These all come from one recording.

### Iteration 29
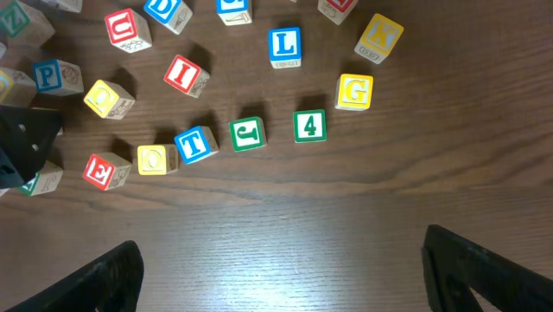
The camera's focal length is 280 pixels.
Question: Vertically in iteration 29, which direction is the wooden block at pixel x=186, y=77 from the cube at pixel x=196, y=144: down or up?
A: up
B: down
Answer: A: up


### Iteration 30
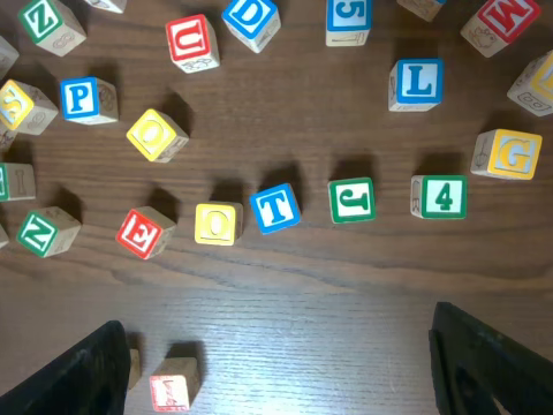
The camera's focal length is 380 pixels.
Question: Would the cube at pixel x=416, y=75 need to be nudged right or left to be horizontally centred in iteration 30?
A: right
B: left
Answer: B: left

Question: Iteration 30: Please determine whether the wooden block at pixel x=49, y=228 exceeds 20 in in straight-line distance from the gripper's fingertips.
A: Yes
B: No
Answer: B: No

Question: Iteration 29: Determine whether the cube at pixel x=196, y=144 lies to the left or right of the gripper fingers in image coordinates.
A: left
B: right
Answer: A: left

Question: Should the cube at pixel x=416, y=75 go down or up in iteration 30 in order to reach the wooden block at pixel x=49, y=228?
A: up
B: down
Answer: B: down

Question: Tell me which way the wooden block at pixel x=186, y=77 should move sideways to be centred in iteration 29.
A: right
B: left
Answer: A: right

